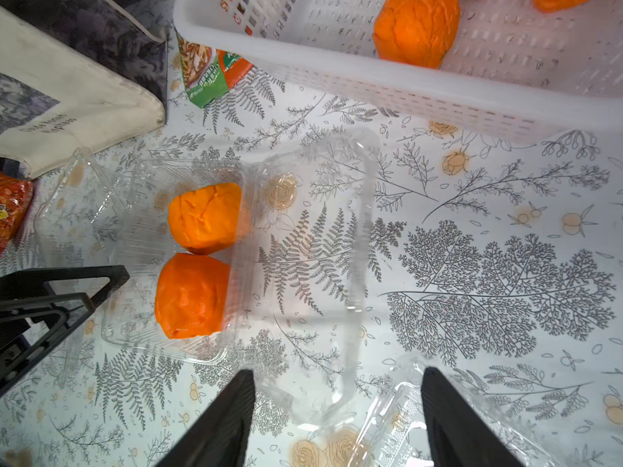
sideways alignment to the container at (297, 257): 0.038 meters to the left
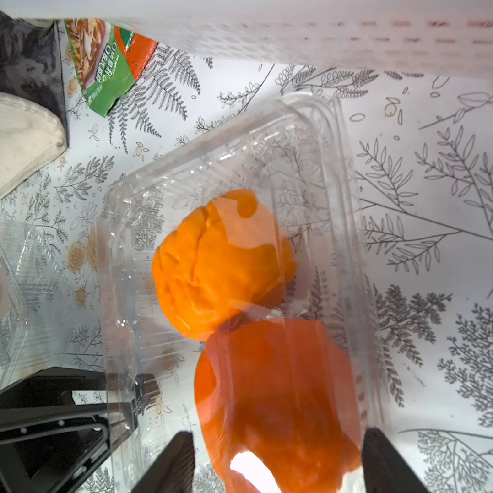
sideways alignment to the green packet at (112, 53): 0.139 meters to the left
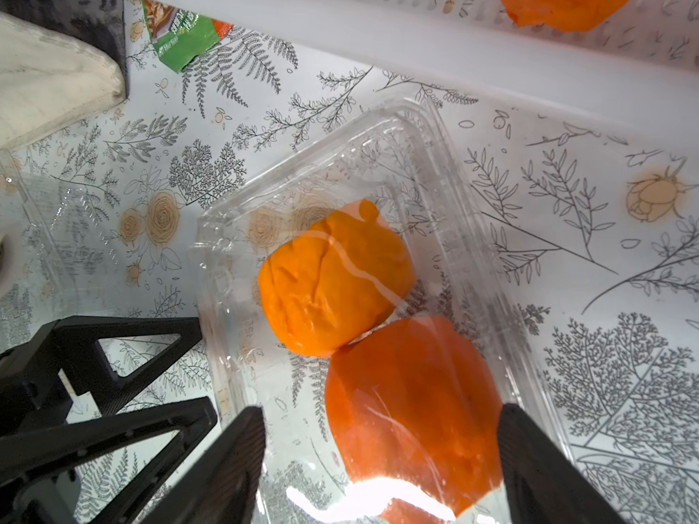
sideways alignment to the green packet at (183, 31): 0.152 meters to the left
